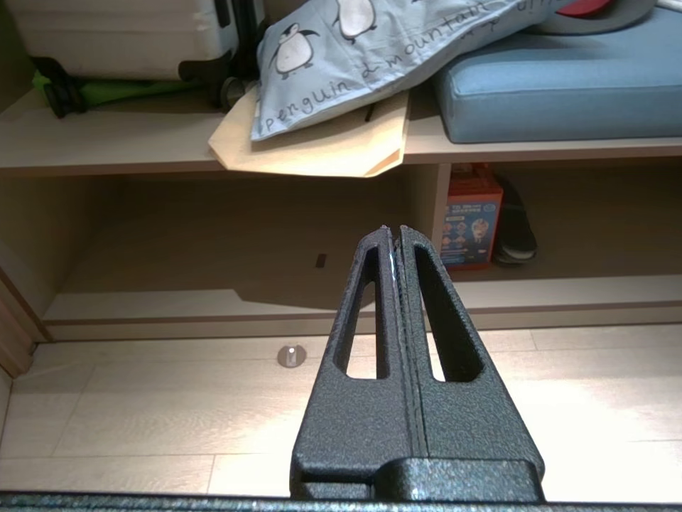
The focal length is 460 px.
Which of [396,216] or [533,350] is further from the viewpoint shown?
[396,216]

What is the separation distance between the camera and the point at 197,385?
35.77 inches

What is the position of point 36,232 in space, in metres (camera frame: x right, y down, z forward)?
(-0.610, -0.048, 0.944)

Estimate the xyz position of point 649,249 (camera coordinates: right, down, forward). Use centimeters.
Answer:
(68.0, -1.3, 100.1)

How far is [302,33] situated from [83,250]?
720mm

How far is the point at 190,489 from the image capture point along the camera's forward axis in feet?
2.451

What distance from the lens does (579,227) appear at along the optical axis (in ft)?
3.496

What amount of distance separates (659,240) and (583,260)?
0.198 m

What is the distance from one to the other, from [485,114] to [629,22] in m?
0.348

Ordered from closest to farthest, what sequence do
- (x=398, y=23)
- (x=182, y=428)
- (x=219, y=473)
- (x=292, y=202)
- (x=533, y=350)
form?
1. (x=398, y=23)
2. (x=219, y=473)
3. (x=182, y=428)
4. (x=533, y=350)
5. (x=292, y=202)

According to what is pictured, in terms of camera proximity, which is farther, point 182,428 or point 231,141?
point 182,428

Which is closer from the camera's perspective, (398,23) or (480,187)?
(398,23)

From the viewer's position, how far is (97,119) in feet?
2.713

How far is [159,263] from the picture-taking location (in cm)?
105.3

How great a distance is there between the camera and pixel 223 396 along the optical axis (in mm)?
887

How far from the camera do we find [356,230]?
1.090m

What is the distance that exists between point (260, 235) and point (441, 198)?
0.506 metres

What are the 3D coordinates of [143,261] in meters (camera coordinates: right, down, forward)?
(-0.445, 0.012, 1.063)

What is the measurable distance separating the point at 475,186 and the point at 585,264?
314mm

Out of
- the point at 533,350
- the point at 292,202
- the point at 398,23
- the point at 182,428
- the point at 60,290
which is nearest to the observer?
the point at 398,23

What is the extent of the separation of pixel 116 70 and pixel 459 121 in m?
0.564

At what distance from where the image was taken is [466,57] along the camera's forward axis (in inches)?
27.87

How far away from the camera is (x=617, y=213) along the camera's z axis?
3.600ft
